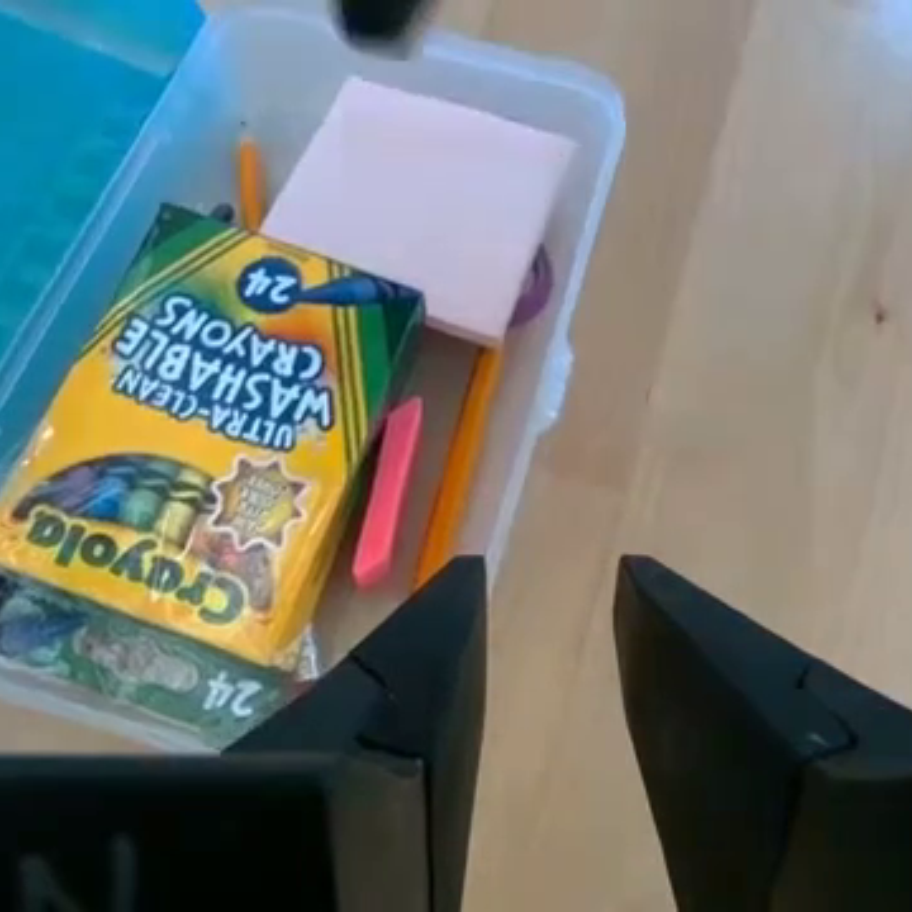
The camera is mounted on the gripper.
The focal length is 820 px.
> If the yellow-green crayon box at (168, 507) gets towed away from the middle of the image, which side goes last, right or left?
right
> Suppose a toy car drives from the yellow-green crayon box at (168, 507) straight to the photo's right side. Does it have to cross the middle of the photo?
yes
